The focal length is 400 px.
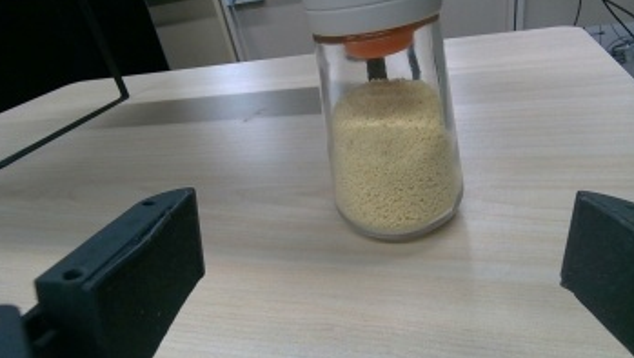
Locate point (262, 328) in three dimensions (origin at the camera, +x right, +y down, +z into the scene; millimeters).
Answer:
(-22, 61, 164)

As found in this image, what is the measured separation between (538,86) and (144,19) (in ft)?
4.80

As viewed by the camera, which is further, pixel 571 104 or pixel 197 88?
pixel 197 88

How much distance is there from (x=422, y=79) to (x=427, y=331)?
10.0 centimetres

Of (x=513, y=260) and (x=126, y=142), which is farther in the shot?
(x=126, y=142)

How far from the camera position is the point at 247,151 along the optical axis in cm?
31.2

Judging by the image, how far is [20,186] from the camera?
341 mm

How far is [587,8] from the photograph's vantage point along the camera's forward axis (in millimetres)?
1246

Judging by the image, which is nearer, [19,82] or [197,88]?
[197,88]

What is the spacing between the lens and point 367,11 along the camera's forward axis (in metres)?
0.14

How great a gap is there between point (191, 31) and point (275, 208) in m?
1.51

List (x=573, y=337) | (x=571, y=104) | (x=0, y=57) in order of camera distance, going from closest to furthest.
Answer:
(x=573, y=337) → (x=571, y=104) → (x=0, y=57)

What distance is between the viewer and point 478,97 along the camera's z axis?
0.32 meters

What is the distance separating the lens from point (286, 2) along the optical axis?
1.42 meters

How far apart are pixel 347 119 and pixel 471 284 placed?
0.284 ft

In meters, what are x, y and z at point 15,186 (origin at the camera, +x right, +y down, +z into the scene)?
(-0.250, 0.006, 0.344)

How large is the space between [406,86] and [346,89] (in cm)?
2.5

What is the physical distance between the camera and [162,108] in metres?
0.45

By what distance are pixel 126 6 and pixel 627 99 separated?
58.94 inches

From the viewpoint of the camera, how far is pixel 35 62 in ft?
3.72

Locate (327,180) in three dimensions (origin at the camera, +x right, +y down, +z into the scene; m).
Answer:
(0.007, 0.001, 0.253)

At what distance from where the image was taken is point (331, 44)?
0.508 ft

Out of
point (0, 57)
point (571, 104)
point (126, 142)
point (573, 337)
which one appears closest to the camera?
point (573, 337)
